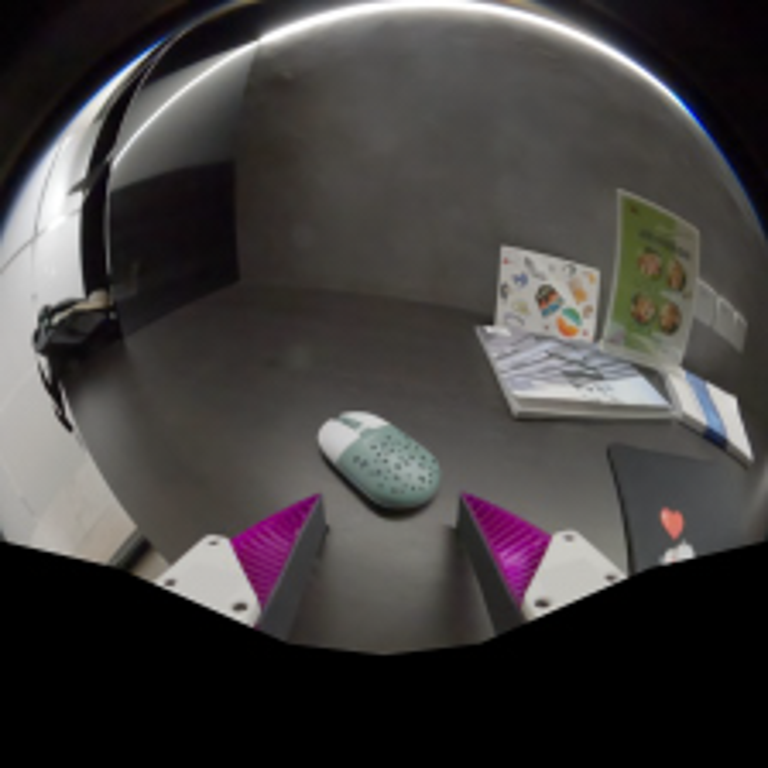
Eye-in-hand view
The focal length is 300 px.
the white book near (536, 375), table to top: 3 centimeters
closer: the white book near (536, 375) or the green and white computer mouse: The green and white computer mouse
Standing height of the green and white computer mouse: 3 centimeters
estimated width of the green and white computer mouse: 5 centimeters
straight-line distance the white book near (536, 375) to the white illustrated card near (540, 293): 21 centimeters
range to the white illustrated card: 47 centimeters
